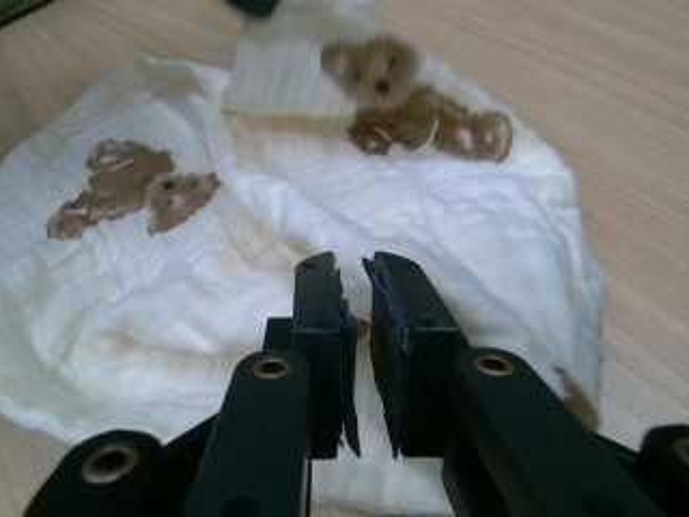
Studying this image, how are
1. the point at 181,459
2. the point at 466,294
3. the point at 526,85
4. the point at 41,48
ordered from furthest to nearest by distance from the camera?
1. the point at 41,48
2. the point at 526,85
3. the point at 466,294
4. the point at 181,459

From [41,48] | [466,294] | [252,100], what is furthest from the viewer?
[41,48]

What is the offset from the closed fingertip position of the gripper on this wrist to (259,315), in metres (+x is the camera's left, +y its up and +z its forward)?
(0.025, -0.009, 0.015)

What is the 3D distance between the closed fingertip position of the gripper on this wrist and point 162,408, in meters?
0.071

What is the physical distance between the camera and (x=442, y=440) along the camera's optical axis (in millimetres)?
74

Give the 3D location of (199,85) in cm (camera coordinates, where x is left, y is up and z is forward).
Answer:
(6.9, 8.2, 21.7)

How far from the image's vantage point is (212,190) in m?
0.195

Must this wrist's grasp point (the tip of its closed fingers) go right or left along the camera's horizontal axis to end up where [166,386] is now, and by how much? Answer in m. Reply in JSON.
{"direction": "left", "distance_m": 0.057}

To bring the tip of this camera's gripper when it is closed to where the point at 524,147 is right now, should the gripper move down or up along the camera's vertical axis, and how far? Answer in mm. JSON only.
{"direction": "up", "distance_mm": 44}

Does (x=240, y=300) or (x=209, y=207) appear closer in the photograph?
(x=240, y=300)

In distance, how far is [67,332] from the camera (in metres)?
0.165

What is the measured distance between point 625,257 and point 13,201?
0.254m

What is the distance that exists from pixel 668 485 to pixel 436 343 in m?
0.031

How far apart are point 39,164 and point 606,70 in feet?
0.883

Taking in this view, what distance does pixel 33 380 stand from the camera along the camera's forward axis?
0.503 ft

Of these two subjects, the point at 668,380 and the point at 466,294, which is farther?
the point at 668,380

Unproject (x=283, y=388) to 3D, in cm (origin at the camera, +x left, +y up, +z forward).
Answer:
(0.8, -1.8, 6.4)

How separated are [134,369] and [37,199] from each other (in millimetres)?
111

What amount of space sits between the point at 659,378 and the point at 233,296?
13.0cm

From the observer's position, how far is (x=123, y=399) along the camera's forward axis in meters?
0.144

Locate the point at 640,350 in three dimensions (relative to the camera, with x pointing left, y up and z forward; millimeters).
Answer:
(-91, -28, 150)

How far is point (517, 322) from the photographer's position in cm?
9.4

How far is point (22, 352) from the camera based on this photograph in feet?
0.526

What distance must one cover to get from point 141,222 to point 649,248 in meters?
0.192

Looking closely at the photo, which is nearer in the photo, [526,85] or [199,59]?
[526,85]

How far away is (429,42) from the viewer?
240mm

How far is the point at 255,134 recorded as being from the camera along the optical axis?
7.62 inches
